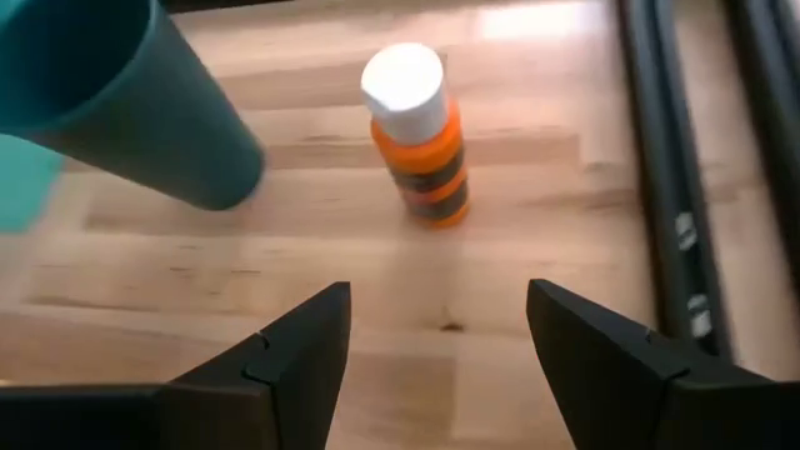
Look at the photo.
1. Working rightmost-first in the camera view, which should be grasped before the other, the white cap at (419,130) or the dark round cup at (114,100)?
The white cap
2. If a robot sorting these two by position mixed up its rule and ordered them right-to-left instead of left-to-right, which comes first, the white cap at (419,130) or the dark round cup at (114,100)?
The white cap
